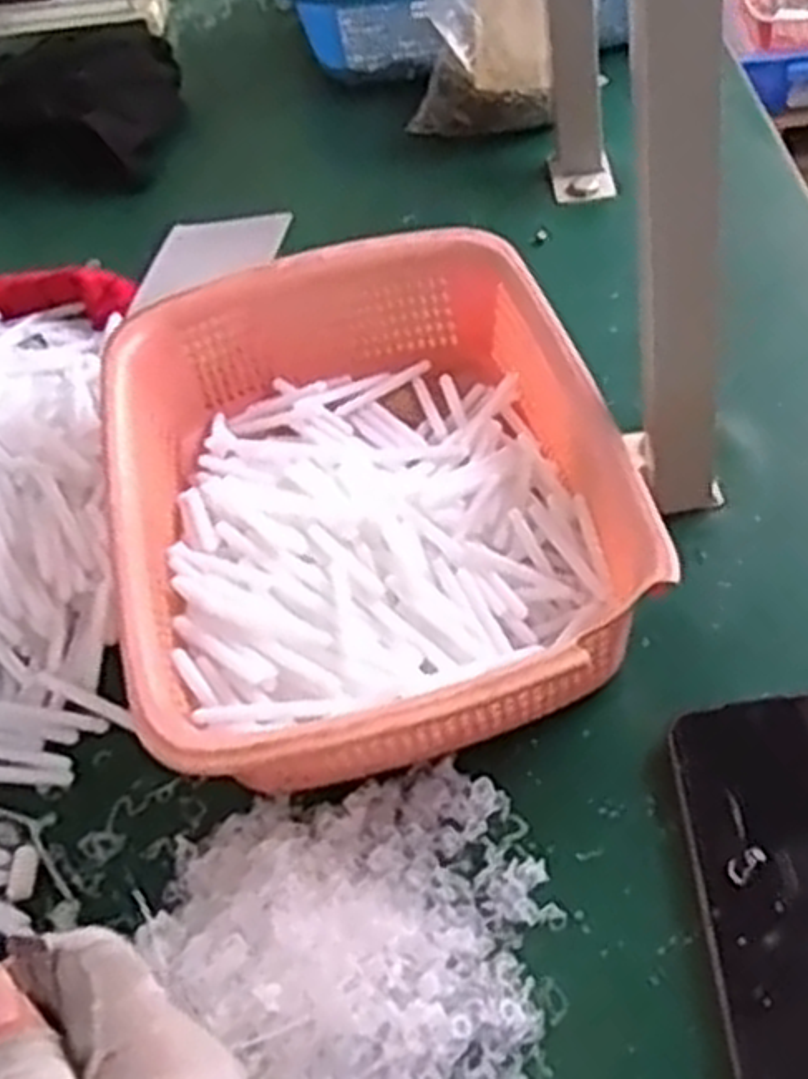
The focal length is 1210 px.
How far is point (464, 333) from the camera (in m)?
0.527
